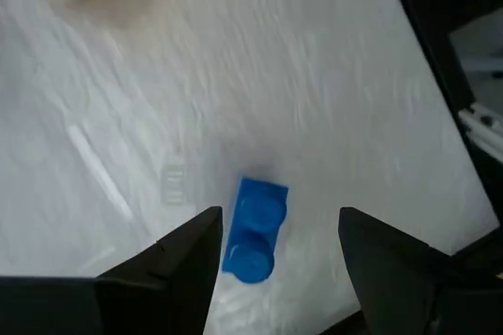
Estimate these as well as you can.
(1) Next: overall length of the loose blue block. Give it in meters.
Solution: Around 0.064 m.
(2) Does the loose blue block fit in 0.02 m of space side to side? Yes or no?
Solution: No.
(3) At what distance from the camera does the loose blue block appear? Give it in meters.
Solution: Around 0.186 m.
